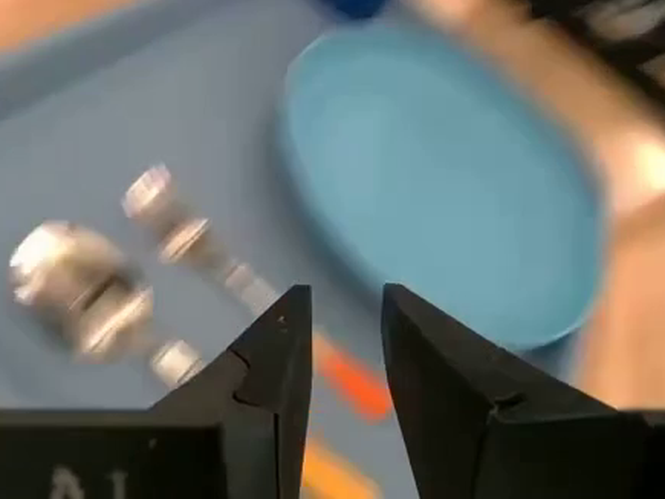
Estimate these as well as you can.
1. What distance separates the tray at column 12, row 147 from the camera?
25.0 centimeters.
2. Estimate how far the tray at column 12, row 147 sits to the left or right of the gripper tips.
Left 15.8 centimeters.
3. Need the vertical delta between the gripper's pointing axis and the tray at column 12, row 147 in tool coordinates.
Up 0.9 centimeters.
